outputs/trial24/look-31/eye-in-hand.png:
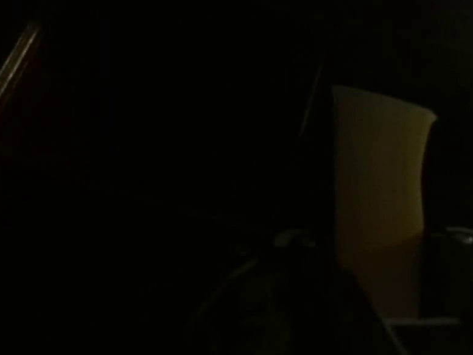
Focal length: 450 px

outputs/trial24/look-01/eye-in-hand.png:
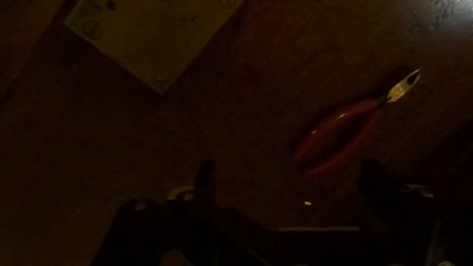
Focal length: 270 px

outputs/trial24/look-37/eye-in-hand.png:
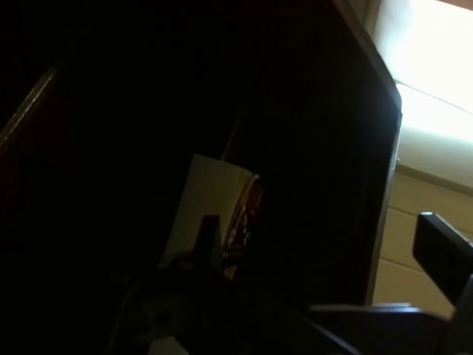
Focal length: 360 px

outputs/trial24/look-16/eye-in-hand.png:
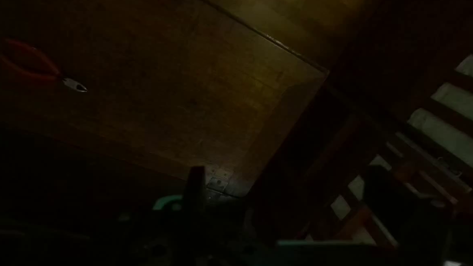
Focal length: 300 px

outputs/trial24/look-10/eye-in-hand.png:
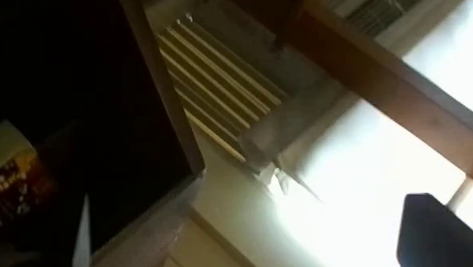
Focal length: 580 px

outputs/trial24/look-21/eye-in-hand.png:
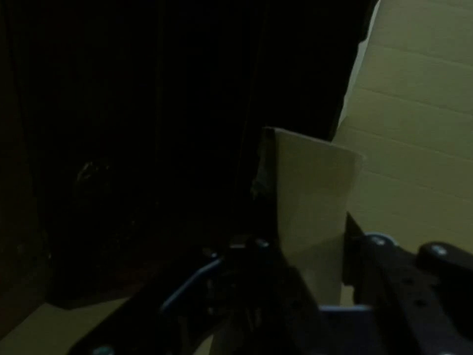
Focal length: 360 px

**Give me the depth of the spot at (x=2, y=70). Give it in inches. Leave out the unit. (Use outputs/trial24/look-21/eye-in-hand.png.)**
11.2

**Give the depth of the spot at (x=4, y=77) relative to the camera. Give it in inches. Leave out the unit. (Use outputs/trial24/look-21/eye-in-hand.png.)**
11.3

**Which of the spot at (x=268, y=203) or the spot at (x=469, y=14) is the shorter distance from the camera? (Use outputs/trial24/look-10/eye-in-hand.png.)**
spot at (x=268, y=203)

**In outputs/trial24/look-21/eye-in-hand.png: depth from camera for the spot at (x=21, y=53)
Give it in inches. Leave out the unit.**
11.6

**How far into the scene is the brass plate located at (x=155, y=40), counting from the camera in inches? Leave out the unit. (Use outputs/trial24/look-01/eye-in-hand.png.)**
6.1

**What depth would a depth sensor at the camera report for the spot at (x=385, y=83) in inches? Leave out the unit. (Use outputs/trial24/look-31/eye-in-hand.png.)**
8.7

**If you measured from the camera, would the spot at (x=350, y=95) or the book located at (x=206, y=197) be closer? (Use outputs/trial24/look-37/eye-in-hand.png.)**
book located at (x=206, y=197)

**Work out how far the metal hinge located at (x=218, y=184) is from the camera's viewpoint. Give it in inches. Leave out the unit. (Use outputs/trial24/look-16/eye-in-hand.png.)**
26.7

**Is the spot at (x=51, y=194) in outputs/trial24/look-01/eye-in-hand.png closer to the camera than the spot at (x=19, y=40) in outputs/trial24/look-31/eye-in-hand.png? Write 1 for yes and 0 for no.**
1

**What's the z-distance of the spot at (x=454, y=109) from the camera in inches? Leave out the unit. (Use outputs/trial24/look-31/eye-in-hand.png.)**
8.3

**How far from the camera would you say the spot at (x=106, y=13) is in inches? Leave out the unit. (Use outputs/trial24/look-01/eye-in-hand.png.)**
5.6

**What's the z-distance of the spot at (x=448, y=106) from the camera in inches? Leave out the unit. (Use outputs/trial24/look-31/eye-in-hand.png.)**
8.4

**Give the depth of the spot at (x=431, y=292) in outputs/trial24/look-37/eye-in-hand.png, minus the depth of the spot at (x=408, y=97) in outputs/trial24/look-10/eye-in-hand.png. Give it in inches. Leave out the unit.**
-15.6

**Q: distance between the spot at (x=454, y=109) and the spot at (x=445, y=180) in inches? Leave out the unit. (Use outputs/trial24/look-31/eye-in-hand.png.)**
1.5

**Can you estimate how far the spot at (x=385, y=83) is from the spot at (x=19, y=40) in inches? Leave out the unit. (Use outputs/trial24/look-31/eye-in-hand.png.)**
7.1

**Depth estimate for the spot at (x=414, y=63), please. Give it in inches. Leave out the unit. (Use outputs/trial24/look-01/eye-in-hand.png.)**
9.1

